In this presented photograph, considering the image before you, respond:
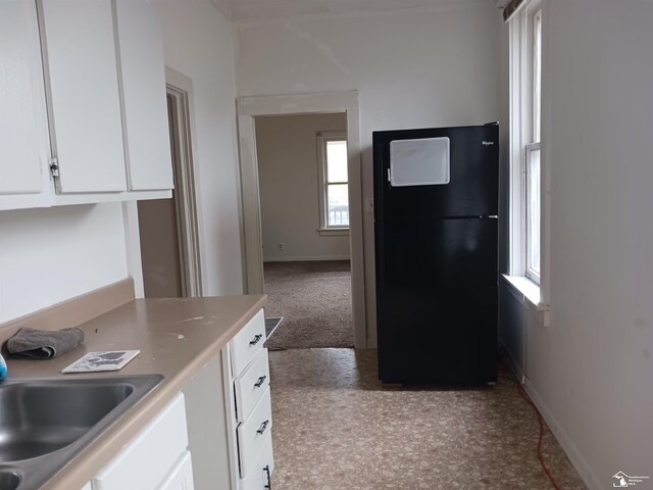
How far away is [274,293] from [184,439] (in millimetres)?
4888

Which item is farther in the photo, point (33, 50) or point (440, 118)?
point (440, 118)

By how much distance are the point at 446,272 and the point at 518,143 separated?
3.00 ft

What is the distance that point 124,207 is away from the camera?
2.08 meters

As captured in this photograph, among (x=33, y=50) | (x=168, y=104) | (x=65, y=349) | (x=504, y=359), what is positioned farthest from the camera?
(x=504, y=359)

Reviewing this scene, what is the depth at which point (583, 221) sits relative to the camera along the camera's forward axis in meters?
1.94

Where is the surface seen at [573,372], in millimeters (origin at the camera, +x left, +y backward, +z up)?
(-1061, -2107, -545)

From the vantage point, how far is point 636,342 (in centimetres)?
155

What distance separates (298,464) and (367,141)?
2282mm

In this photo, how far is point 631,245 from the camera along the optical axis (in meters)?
1.55

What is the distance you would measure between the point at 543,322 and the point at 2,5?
2438mm

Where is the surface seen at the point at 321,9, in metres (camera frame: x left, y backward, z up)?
(0.03, -3.45, 1.65)

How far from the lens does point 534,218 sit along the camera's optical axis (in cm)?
293

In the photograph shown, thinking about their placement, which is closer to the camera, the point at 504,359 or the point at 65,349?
the point at 65,349

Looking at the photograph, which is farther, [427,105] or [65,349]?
[427,105]

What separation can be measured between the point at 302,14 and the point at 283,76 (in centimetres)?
44

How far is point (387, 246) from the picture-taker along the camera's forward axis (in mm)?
2990

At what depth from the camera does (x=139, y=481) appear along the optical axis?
39.8 inches

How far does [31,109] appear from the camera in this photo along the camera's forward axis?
1.19m

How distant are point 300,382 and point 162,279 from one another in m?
1.10

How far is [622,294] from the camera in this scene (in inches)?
63.8

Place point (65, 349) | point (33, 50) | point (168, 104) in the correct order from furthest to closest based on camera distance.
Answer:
point (168, 104)
point (65, 349)
point (33, 50)

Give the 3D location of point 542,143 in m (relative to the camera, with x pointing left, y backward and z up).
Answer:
(-1.05, -2.39, 0.49)
